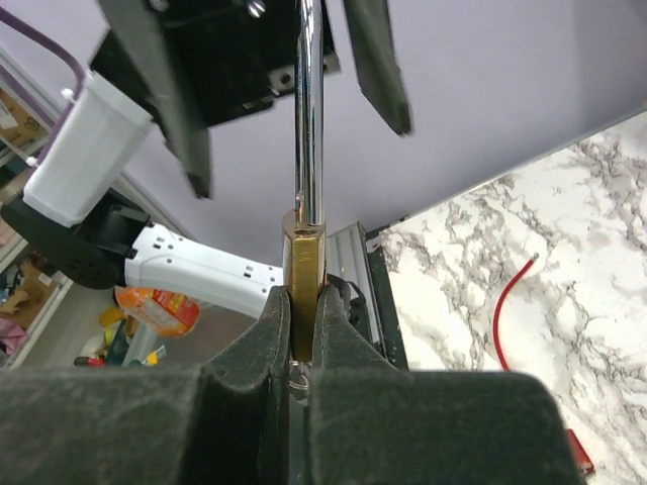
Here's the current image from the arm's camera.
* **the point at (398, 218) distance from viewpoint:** 775 mm
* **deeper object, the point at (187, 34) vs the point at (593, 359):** the point at (593, 359)
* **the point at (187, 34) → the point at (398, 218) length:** 629 mm
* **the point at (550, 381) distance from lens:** 406 mm
